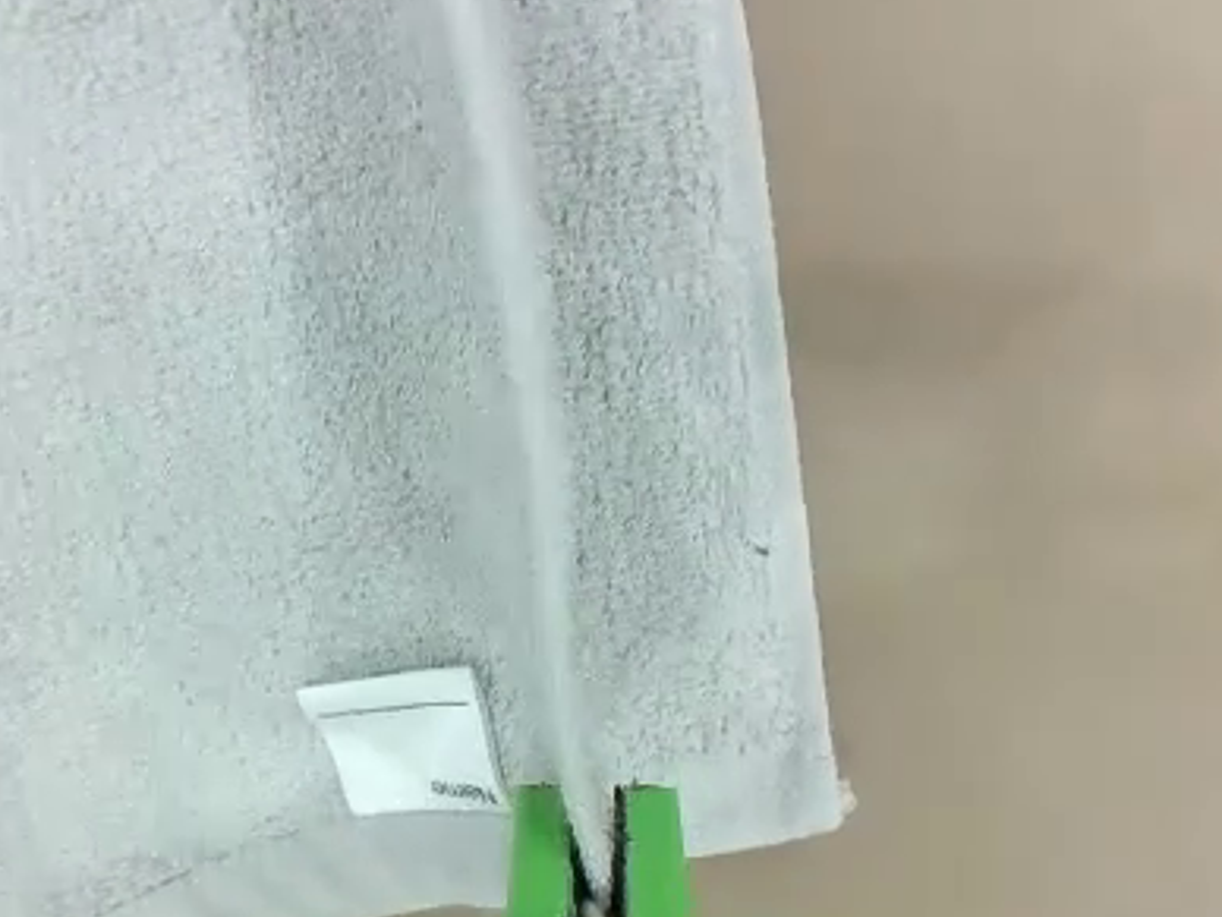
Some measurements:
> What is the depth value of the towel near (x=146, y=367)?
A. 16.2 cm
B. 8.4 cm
A
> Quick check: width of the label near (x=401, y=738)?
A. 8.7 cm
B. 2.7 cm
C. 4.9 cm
B
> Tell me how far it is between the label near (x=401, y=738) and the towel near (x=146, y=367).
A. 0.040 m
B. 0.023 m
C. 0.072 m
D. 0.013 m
C
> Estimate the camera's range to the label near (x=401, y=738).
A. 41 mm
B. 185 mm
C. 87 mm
B
